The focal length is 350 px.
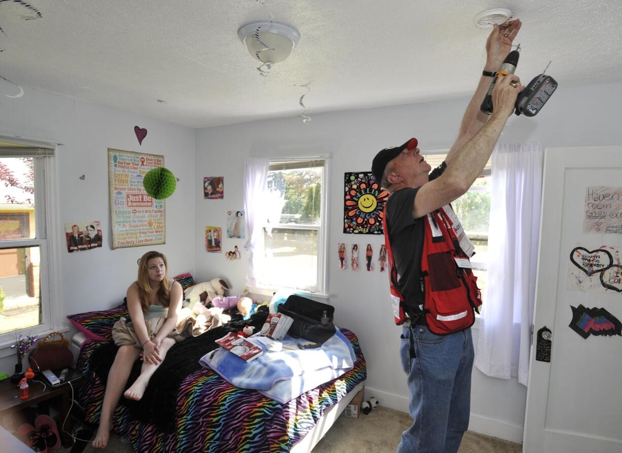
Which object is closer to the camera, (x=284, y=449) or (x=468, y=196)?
(x=284, y=449)

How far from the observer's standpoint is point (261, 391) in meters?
2.10

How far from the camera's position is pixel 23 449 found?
1.74ft

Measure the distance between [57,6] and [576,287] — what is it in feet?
9.87

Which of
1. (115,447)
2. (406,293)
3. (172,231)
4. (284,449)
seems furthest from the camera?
(172,231)

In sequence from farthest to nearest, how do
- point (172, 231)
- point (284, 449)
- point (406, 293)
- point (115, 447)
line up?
point (172, 231) → point (115, 447) → point (284, 449) → point (406, 293)

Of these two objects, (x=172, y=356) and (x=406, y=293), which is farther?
(x=172, y=356)

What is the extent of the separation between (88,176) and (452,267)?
3058mm

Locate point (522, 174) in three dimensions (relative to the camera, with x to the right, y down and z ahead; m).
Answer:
(1.46, -0.36, 2.46)

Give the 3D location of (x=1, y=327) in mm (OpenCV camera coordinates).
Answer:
(-2291, 752, 2625)

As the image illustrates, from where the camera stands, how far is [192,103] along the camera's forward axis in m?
2.96

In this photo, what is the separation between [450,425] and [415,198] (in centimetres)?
96

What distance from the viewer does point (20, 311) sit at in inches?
107

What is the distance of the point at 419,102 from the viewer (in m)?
2.81

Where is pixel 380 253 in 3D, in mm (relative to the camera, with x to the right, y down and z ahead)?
(590, 227, 2996)

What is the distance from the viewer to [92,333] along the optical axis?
2828mm

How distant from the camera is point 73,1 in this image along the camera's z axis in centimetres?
146

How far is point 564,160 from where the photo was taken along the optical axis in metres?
2.06

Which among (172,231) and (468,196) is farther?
(172,231)

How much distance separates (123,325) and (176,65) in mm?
1903

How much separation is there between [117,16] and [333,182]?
2005 mm

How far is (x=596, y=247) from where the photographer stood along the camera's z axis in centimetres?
206

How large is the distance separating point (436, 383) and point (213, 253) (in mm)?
3103
